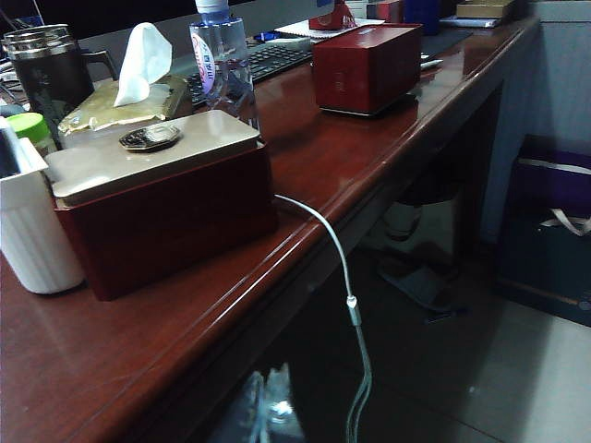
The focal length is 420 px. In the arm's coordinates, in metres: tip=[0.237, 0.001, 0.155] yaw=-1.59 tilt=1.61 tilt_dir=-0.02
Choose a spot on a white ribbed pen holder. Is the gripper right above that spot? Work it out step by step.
White ribbed pen holder: at (35, 246)
Where the gripper would land: below the picture
Offset right in the picture ≈ -0.196 m
Offset up in the picture ≈ 0.184 m
Picture right, in the arm's axes = (cos(yaw), sin(yaw)) = (cos(-1.59), sin(-1.59)) = (-0.019, -1.000)
Picture up, in the arm's axes = (-sin(yaw), cos(yaw)) = (1.000, -0.019)
Move = offset right × picture right + offset up × picture up = -0.196 × (-0.019, -1.000) + 0.184 × (1.000, -0.019) = (0.188, 0.193) m
Goal = tip + move = (0.237, 0.001) + (0.188, 0.193) = (0.425, 0.194) m
Distance to move = √(0.188² + 0.193²) = 0.269 m
Lined up (within 0.02 m)? 0.269 ≥ 0.02, so no
